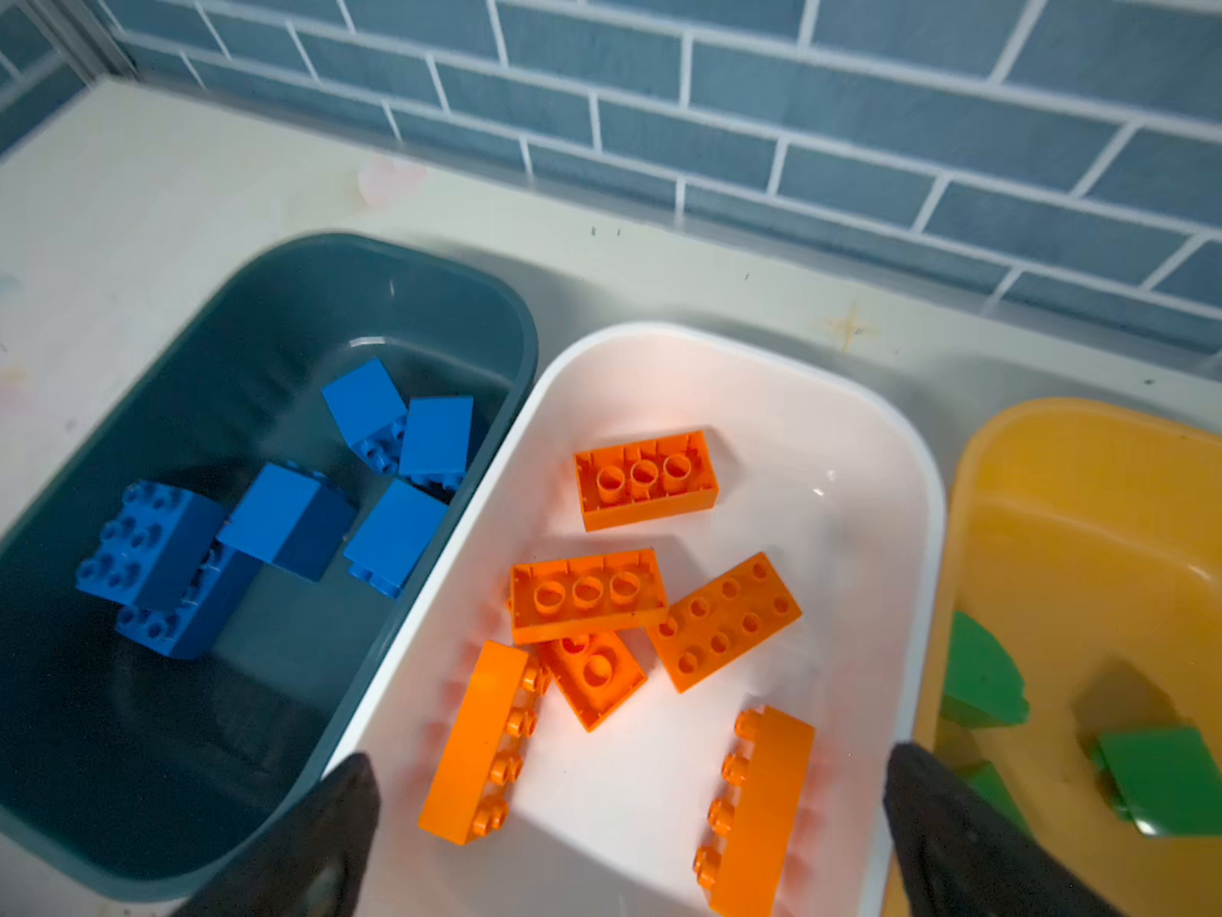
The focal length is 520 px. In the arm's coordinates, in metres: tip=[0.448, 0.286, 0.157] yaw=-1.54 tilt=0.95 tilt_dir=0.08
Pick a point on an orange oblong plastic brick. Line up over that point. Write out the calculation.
Orange oblong plastic brick: at (650, 479)
Going straight down, the gripper lands at: (641, 766)
Error right in the image: about 0.009 m
Error up in the image: about 0.114 m
Image right, in the arm's axes = (cos(yaw), sin(yaw)) = (cos(-1.54), sin(-1.54)) = (0.031, -1.000)
Image up, in the arm's axes = (-sin(yaw), cos(yaw)) = (1.000, 0.031)
Move = error right * image right + error up * image up = 0.009 * (0.031, -1.000) + 0.114 * (1.000, 0.031) = (0.114, -0.005) m
Target = tip + move = (0.448, 0.286) + (0.114, -0.005) = (0.562, 0.281) m
Length of the move = sqrt(0.114^2 + (-0.005)^2) = 0.114 m
Already lined up (within 0.02 m)? 0.114 >= 0.02, so no
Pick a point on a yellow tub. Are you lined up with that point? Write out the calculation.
Yellow tub: at (1144, 558)
Going straight down, the gripper lands at: (641, 766)
Error right in the image: about 0.231 m
Error up in the image: about 0.077 m
Image right, in the arm's axes = (cos(yaw), sin(yaw)) = (cos(-1.54), sin(-1.54)) = (0.031, -1.000)
Image up, in the arm's axes = (-sin(yaw), cos(yaw)) = (1.000, 0.031)
Move = error right * image right + error up * image up = 0.231 * (0.031, -1.000) + 0.077 * (1.000, 0.031) = (0.084, -0.229) m
Target = tip + move = (0.448, 0.286) + (0.084, -0.229) = (0.532, 0.057) m
Length of the move = sqrt(0.084^2 + (-0.229)^2) = 0.244 m
Lined up (within 0.02 m)? 0.244 >= 0.02, so no
